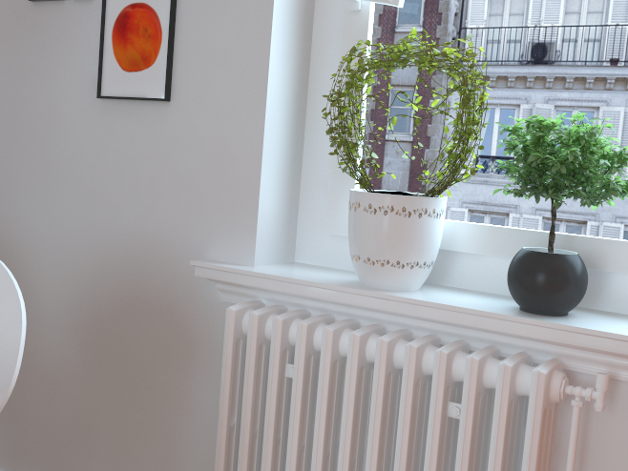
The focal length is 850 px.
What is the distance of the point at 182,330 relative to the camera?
2156 mm

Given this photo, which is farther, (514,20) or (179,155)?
(179,155)

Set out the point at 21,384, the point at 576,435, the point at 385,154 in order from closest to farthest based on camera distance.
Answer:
1. the point at 576,435
2. the point at 385,154
3. the point at 21,384

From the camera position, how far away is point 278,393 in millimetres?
1862

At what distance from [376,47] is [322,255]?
0.53 meters

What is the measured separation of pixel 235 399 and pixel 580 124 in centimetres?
98

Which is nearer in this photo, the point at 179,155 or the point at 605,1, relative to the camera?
the point at 605,1

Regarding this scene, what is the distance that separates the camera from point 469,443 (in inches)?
64.3

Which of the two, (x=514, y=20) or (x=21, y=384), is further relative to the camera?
(x=21, y=384)

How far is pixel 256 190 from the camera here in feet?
6.63

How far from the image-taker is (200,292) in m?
2.12

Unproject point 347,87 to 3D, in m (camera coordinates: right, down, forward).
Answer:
(0.08, -0.33, 1.89)

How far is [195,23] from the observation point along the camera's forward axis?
210 cm

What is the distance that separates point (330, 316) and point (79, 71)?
1014mm

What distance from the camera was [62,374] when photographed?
7.84 feet

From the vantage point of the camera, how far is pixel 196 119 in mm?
2106

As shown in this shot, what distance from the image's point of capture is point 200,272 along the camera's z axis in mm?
2044

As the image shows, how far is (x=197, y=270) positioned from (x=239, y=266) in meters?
0.11

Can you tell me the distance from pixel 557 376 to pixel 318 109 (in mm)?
913

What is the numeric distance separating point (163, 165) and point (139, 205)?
133 mm

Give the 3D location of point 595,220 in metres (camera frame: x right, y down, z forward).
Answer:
(0.59, -0.03, 1.79)

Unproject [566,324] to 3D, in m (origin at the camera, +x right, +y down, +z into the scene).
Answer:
(0.47, 0.17, 1.60)

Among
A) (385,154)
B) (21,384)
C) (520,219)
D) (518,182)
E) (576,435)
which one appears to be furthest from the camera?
(21,384)
